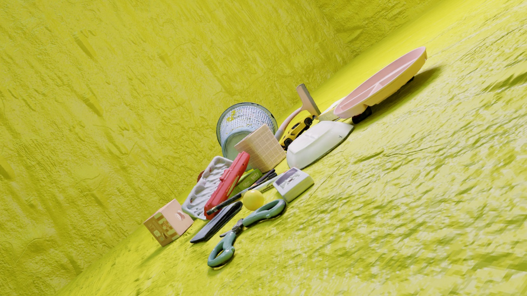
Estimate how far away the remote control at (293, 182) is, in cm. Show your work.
Edge pixels: (280, 194), (307, 173)
Physical span parallel to the image plane ≈ 6.2 cm
Span in the image = √((307 - 280)² + (194 - 173)²) = 34 px
Focal length ≈ 380 px
Distance from the camera = focal length × physical span / span in the image = 380 × 6.2 / 34 = 69.3 cm
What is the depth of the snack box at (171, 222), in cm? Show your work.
Edge pixels: (149, 231), (181, 205)
Physical span parallel to the image plane ≈ 12.2 cm
Span in the image = √((181 - 149)² + (231 - 205)²) = 41 px
Distance from the camera = focal length × physical span / span in the image = 380 × 12.2 / 41 = 113.1 cm
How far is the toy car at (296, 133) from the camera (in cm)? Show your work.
Edge pixels: (281, 146), (313, 115)
Physical span parallel to the image plane ≈ 13.2 cm
Span in the image = √((313 - 281)² + (146 - 115)²) = 45 px
Distance from the camera = focal length × physical span / span in the image = 380 × 13.2 / 45 = 111.5 cm
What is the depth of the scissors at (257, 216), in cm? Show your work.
Edge pixels: (208, 265), (282, 198)
Physical span parallel to the image plane ≈ 16.4 cm
Span in the image = √((282 - 208)² + (265 - 198)²) = 100 px
Distance from the camera = focal length × physical span / span in the image = 380 × 16.4 / 100 = 62.3 cm
